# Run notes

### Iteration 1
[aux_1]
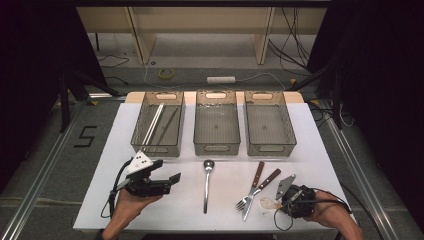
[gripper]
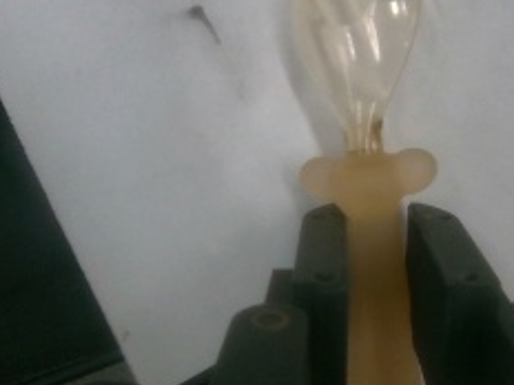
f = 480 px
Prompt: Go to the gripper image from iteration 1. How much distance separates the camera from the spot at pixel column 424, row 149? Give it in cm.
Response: 10.8 cm

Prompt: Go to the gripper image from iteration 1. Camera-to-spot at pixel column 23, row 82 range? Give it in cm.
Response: 11.3 cm


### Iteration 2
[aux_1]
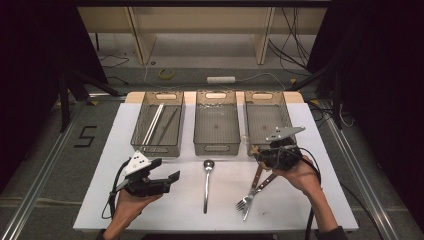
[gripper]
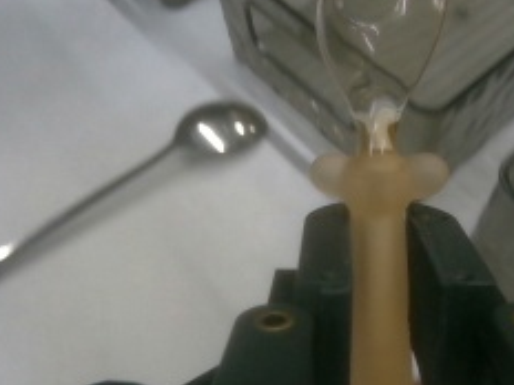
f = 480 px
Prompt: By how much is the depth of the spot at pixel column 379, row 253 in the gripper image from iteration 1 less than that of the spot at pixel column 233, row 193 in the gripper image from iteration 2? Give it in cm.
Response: 16.9 cm

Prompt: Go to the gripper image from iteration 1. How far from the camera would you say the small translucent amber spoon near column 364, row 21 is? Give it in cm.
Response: 8.9 cm

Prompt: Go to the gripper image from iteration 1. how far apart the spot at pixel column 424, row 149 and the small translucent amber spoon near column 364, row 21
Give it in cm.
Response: 3.4 cm

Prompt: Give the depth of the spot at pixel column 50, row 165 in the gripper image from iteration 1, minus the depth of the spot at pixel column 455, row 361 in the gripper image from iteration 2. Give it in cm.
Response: 4.3 cm

